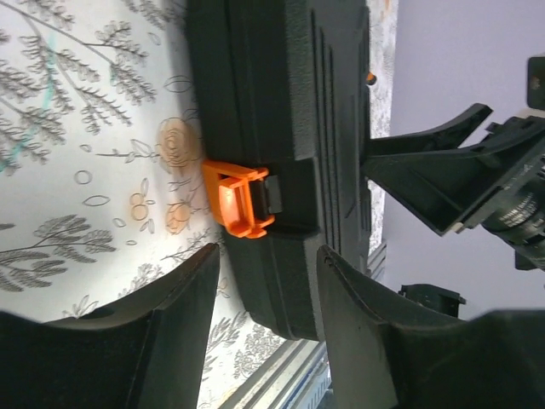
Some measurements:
The scene depth at the tool case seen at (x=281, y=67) is 14.5 cm.
For the fingers to line up with the tool case, the hand should shift 0.7 cm to the right.
